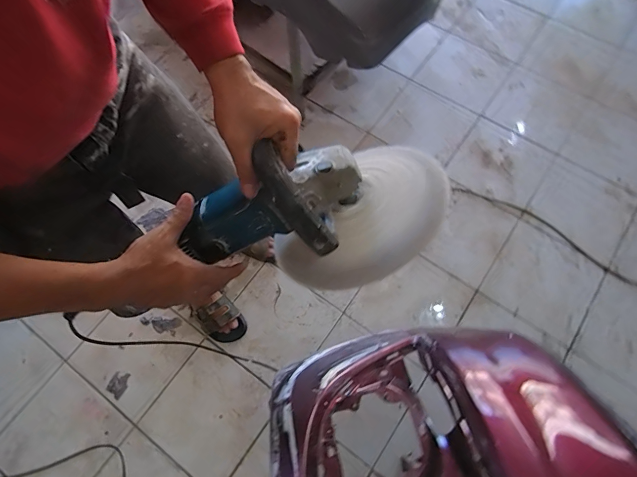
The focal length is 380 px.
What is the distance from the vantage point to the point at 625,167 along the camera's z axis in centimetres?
128.2

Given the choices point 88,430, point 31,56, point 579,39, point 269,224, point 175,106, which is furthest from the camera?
point 579,39

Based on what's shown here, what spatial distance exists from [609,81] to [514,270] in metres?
0.846

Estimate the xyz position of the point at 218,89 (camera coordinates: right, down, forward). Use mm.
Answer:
(-99, -148, 376)

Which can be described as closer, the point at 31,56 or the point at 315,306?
the point at 31,56

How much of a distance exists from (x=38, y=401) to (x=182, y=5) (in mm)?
1186

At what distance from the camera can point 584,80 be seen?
140.3cm

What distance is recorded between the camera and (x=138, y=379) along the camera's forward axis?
3.568 feet

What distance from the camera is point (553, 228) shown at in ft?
4.041

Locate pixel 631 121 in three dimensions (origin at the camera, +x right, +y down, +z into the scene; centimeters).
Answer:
(111.0, -41.5, 134.8)

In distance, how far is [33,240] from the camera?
503mm

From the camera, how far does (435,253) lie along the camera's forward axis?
121.6 centimetres

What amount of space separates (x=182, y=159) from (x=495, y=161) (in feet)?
3.593

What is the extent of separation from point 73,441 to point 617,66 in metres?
2.180

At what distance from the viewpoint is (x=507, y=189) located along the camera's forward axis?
127.9cm

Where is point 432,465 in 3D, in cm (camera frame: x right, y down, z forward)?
(14.8, 29.4, 49.2)

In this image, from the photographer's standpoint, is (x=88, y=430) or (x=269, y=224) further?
(x=88, y=430)

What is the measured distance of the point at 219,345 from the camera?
1117 mm

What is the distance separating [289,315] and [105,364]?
54.5 cm

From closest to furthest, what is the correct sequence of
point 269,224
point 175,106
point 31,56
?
point 31,56
point 269,224
point 175,106

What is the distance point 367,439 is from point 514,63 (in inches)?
56.57

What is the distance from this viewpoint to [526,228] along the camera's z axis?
4.028ft

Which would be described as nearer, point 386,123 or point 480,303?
point 480,303
